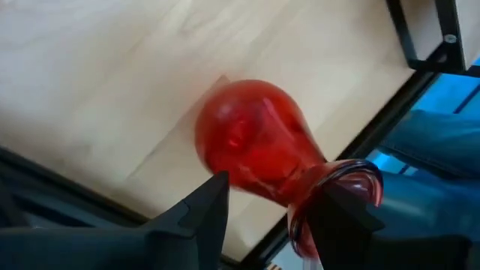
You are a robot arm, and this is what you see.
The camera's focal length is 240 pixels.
Q: Along the line the hand is pointing, how far ahead of the fingertips does the black frame rail at (452, 30) lie, in mm?
A: 100 mm.
Q: For the fingers to point straight at the black frame rail at (452, 30), how much horizontal and vertical travel is needed, in mm?
A: Right: 147 mm / up: 69 mm.
